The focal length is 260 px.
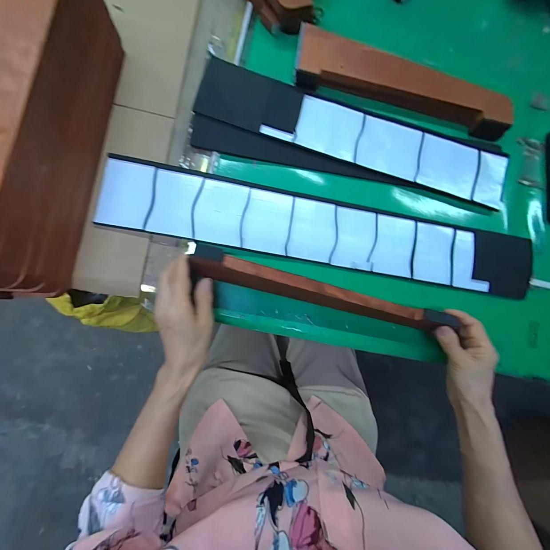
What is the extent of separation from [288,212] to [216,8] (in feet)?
1.108

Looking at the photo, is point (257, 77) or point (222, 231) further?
point (257, 77)

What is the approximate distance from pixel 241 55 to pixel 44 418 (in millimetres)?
1230

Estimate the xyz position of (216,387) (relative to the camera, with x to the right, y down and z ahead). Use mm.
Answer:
(-101, 195, 458)

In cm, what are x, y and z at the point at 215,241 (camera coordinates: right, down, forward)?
(-8.2, -4.5, 36.2)

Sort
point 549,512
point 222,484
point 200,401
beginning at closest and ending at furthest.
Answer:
point 222,484 → point 200,401 → point 549,512

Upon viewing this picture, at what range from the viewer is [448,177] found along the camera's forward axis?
1.361 ft

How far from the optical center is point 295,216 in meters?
0.384

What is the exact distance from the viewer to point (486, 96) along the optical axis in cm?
40.3

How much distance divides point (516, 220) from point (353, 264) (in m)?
0.292

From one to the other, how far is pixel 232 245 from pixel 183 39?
12.67 inches

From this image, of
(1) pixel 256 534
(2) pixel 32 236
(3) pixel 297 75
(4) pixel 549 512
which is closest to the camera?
(1) pixel 256 534

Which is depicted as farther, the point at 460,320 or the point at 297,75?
the point at 297,75

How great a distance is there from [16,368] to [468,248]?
1379 millimetres

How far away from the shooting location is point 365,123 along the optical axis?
0.408 meters

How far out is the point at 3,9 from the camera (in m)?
0.240

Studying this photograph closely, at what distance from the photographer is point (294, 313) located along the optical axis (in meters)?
0.374

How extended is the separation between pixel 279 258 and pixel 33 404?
1.102m

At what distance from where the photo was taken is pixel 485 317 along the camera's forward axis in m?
0.420

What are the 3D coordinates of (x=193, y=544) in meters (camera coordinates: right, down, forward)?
(-0.053, 0.174, 0.171)

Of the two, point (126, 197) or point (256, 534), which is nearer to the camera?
point (256, 534)

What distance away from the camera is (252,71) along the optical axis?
0.406 m

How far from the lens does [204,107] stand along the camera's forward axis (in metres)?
0.372
